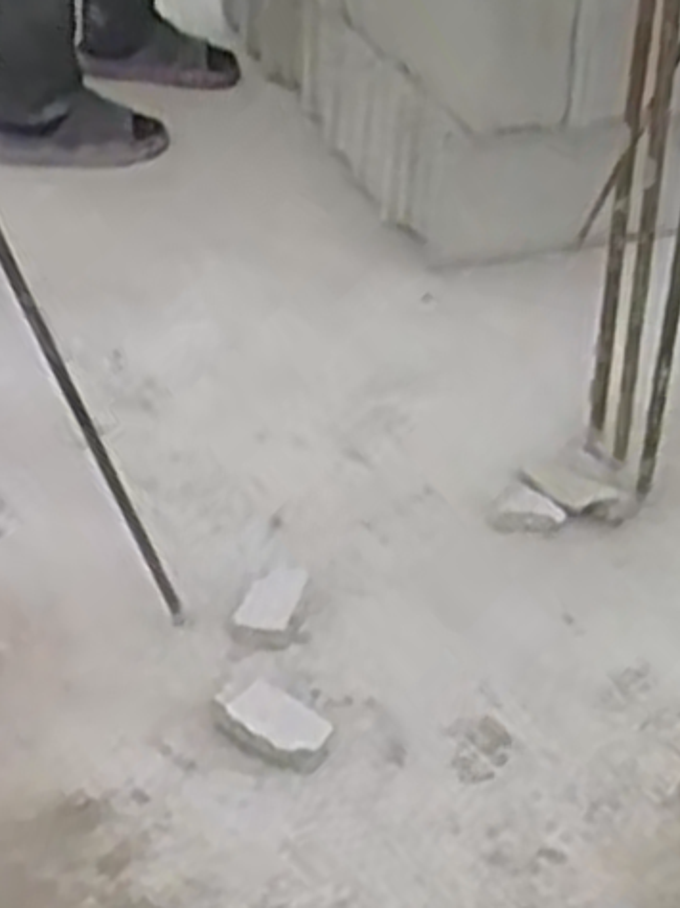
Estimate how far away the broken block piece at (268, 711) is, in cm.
127.2
